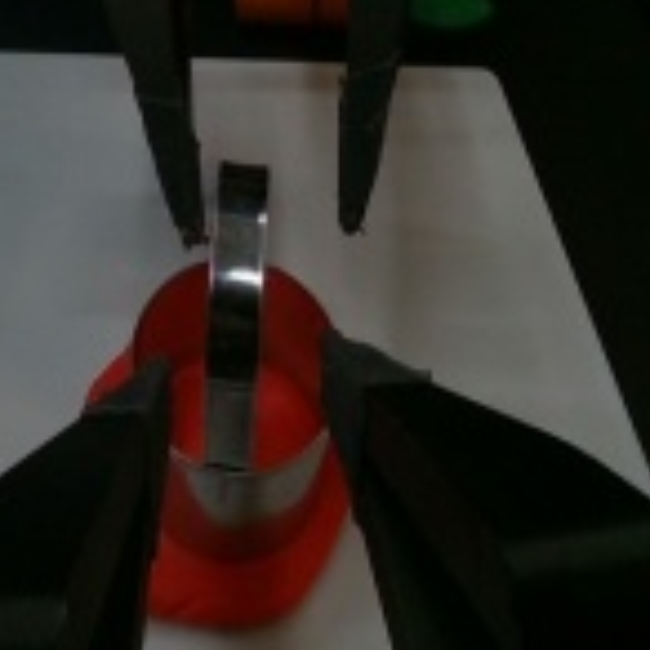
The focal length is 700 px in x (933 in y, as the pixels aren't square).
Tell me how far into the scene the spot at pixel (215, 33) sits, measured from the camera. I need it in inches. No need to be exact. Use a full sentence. Measured from the camera, the spot at pixel (215, 33) is 13 in away.
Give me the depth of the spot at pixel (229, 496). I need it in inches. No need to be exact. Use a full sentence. The z-distance from the camera to the spot at pixel (229, 496) is 7 in.
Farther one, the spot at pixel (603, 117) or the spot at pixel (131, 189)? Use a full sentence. Depth comparison of the spot at pixel (603, 117) and the spot at pixel (131, 189): the farther is the spot at pixel (603, 117).
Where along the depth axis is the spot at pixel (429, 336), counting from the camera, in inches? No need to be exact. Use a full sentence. The distance from the camera to the spot at pixel (429, 336) is 10 in.
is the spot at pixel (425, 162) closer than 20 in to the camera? yep
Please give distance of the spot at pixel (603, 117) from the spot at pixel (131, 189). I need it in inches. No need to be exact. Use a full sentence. In the real scene, the spot at pixel (603, 117) and the spot at pixel (131, 189) are separated by 8 in, point to point.
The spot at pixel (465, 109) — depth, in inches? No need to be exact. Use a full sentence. The camera is separated from the spot at pixel (465, 109) by 13 in.
